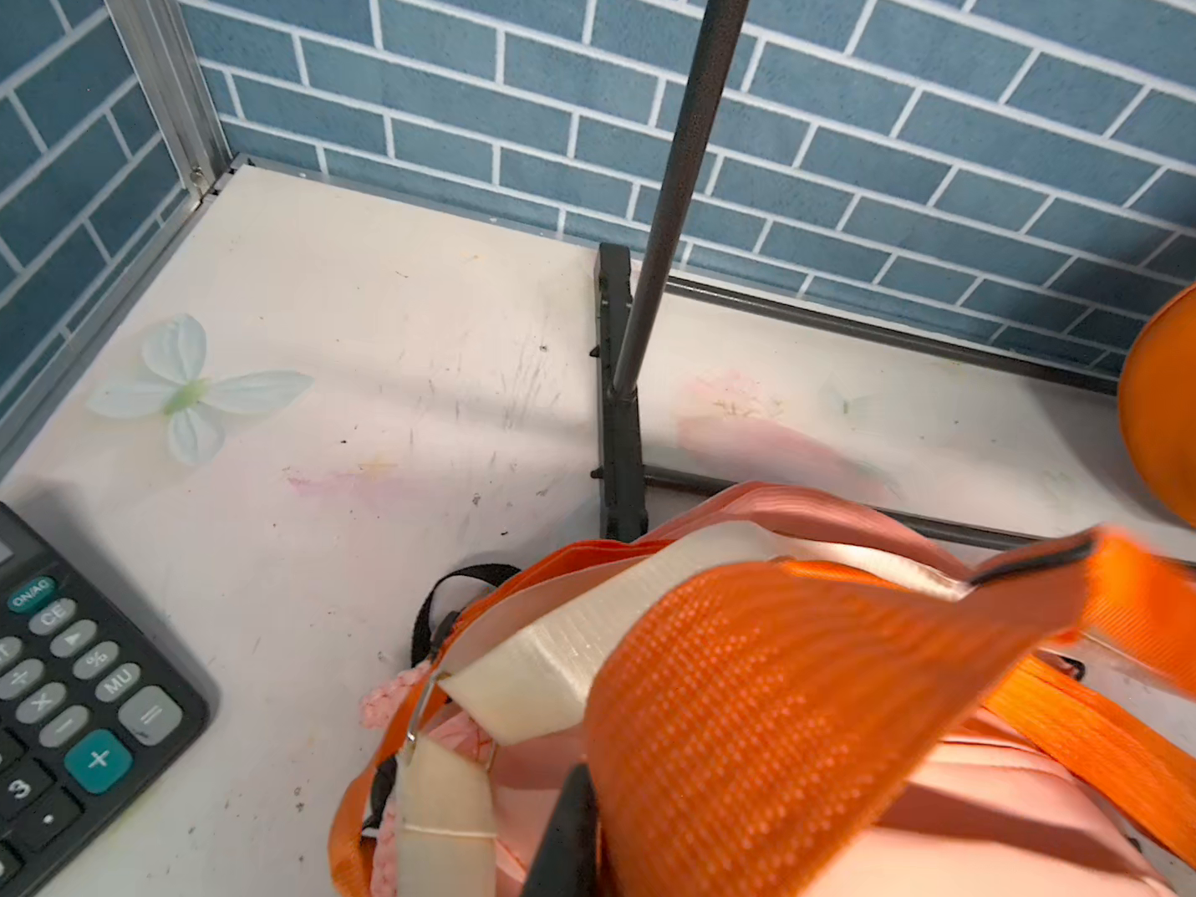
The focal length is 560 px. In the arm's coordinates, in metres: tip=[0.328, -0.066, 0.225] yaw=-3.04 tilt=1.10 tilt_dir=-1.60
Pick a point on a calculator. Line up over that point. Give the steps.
Calculator: at (21, 710)
Spot straight below the gripper: (513, 834)
Error right in the picture: about -0.210 m
Error up in the picture: about 0.038 m
Picture right, in the arm's axes = (cos(yaw), sin(yaw)) = (cos(-3.04), sin(-3.04)) = (-0.995, -0.101)
Picture up, in the arm's axes = (-sin(yaw), cos(yaw)) = (0.101, -0.995)
Move = error right * picture right + error up * picture up = -0.210 * (-0.995, -0.101) + 0.038 * (0.101, -0.995) = (0.213, -0.017) m
Target = tip + move = (0.328, -0.066) + (0.213, -0.017) = (0.541, -0.083) m
Distance to move = sqrt(0.213^2 + (-0.017)^2) = 0.214 m
Lined up before the move (within 0.02 m)? 0.214 >= 0.02, so no
